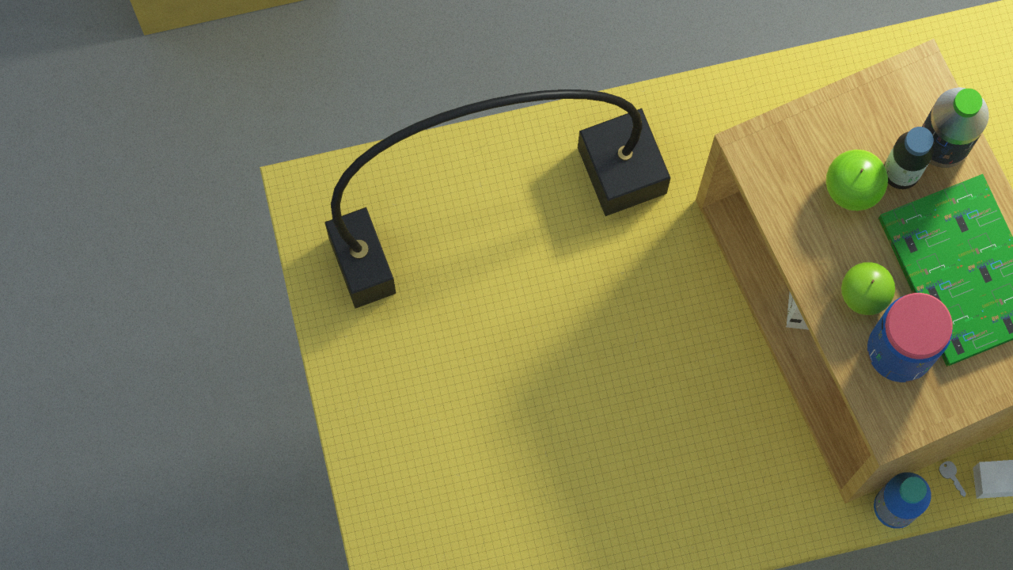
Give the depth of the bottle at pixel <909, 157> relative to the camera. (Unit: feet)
The camera is separated from the bottle at pixel <909, 157> by 9.0 ft.
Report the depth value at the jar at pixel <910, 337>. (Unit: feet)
Seen from the camera, the jar at pixel <910, 337> lies at a depth of 8.7 ft.
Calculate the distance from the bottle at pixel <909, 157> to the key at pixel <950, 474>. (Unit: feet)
Measured in 3D, the distance from the bottle at pixel <909, 157> to the key at pixel <950, 474> is 1.6 ft.
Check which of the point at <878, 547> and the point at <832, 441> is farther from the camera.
For the point at <878, 547> versus the point at <832, 441>, the deeper object is the point at <878, 547>.
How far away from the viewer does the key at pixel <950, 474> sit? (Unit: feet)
The image puts the key at pixel <950, 474> at a depth of 10.0 ft.
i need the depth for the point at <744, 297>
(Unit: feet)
The depth of the point at <744, 297> is 10.1 ft.
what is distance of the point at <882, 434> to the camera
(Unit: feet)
The camera is separated from the point at <882, 434> by 9.1 ft.
